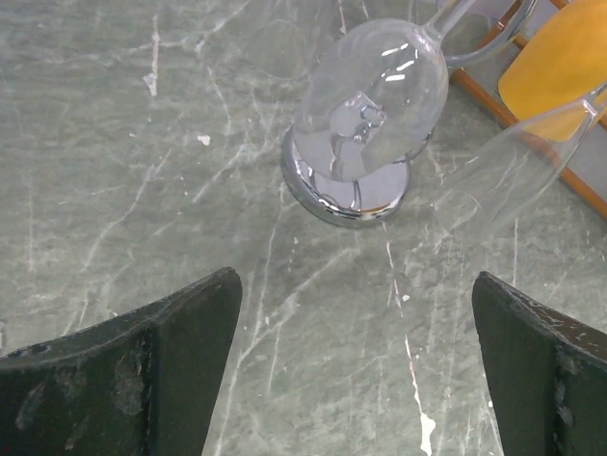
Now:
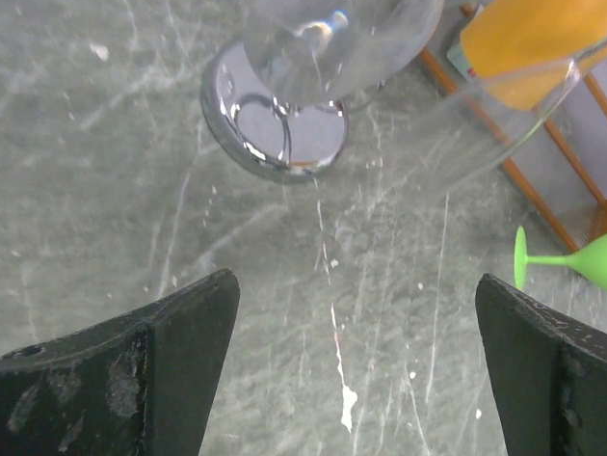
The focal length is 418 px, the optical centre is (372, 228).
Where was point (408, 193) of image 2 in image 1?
[474, 226]
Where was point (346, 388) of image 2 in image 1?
[424, 415]
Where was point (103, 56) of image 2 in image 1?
[207, 143]
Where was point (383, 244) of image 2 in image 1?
[453, 277]
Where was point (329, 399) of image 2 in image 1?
[407, 426]
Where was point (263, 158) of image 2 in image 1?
[336, 209]
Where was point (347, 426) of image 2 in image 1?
[427, 452]
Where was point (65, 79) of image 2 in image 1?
[181, 165]
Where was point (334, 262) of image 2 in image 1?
[406, 297]
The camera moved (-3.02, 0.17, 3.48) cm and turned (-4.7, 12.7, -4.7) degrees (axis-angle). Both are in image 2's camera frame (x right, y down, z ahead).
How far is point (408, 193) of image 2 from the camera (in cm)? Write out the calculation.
In image 1: (474, 226)
Lens distortion: small
With the camera's turn undone = (474, 226) rotated by (4.7, -12.7, 4.7) degrees = (381, 196)
Disparity in x = 381 - 408 = -27 px
Pixels from centre = 381 - 372 = 9 px
Depth = (focal length × move right - pixels from centre × move ahead) / disparity = (418 × (-3.02) - 9 × 3.48) / (-27) = (-1262.36 - 31.32) / (-27) = -1293.68 / (-27) = 47.9 cm
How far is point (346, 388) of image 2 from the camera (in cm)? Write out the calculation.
In image 1: (424, 415)
Lens distortion: small
With the camera's turn undone = (424, 415) rotated by (4.7, -12.7, 4.7) degrees = (317, 375)
Disparity in x = 317 - 346 = -29 px
Pixels from centre = 317 - 372 = -55 px
Depth = (focal length × move right - pixels from centre × move ahead) / disparity = (418 × (-3.02) - (-55) × 3.48) / (-29) = (-1262.36 - (-191.4)) / (-29) = -1070.96 / (-29) = 36.9 cm
